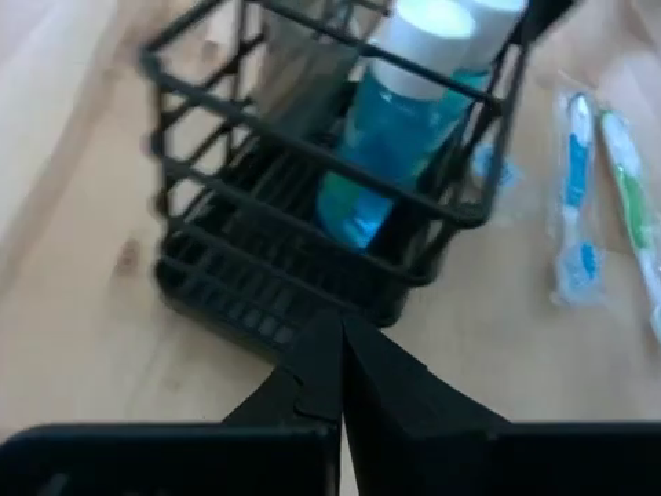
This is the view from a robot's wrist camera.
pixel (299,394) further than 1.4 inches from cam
Yes
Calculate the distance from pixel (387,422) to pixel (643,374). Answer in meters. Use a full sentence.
The distance of pixel (387,422) from pixel (643,374) is about 0.227 meters.
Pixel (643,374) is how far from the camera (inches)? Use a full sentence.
From where the picture was taken, pixel (643,374) is about 9.2 inches away.
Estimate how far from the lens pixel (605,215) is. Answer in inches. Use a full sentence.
The distance between the lens and pixel (605,215) is 11.9 inches.
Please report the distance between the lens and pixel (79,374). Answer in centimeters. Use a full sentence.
The distance between the lens and pixel (79,374) is 16.6 centimeters.
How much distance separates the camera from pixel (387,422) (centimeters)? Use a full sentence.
Along the camera's viewing axis, pixel (387,422) is 6.6 centimeters out.
